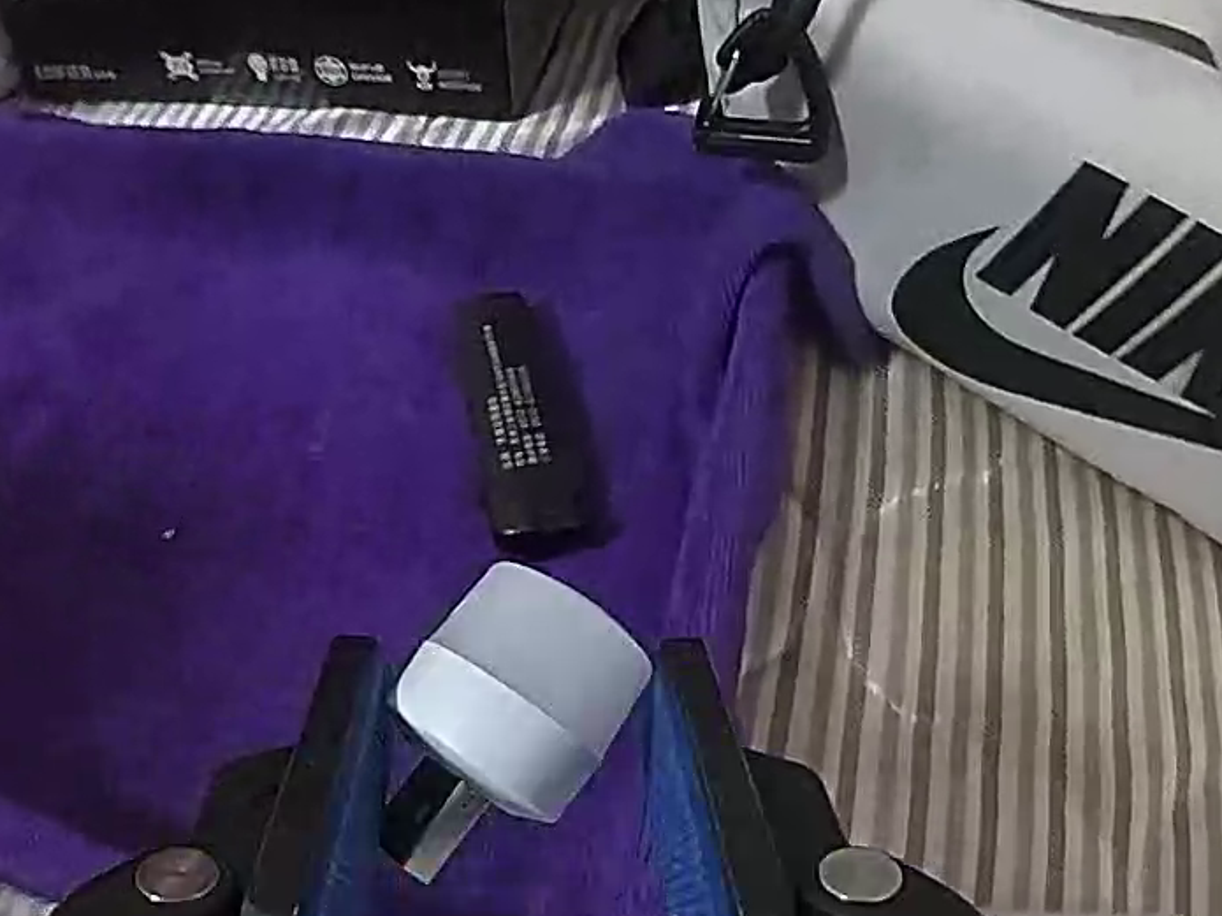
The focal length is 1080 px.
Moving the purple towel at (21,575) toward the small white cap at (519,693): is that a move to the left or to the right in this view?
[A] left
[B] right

[B] right

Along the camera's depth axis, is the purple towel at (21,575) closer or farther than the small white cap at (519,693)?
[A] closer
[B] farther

[B] farther

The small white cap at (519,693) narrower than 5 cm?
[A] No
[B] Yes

[B] Yes

